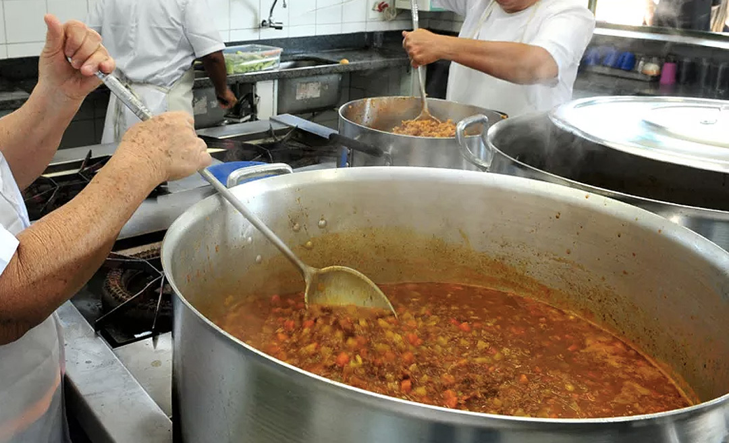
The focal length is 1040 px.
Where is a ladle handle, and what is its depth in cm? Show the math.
Location: (204, 171)
Edges: (98, 72), (309, 272)
Size in the image = √((309 − 98)² + (272 − 72)²) = 291 px
Actual size ≈ 41.9 cm
Distance = focal length × actual size / size in the image = 1040 × 41.9 / 291 = 149.7 cm
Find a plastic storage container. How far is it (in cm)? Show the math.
Location: (252, 58)
Edges: (225, 60), (280, 56)
Size in the image = √((280 − 225)² + (60 − 56)²) = 55 px
Actual size ≈ 20.4 cm
Distance = focal length × actual size / size in the image = 1040 × 20.4 / 55 = 385.7 cm
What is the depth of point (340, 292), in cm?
164.3
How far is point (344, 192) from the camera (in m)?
1.646
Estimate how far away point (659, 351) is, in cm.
160.9
